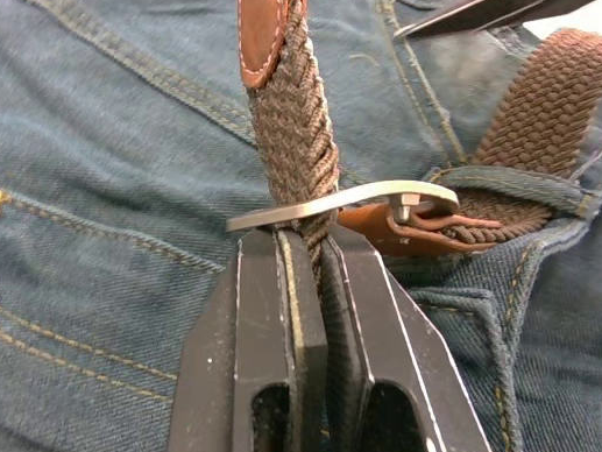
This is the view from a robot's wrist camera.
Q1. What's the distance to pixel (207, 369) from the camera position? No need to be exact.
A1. Approx. 2 inches

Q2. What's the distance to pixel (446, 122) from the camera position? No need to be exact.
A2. Approx. 7 inches

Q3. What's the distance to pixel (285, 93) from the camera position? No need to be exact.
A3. Approx. 3 inches

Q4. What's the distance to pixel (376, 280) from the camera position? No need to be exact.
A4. Approx. 3 inches

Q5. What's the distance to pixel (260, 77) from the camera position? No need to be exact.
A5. Approx. 4 inches

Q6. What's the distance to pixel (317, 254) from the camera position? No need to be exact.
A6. Approx. 3 inches

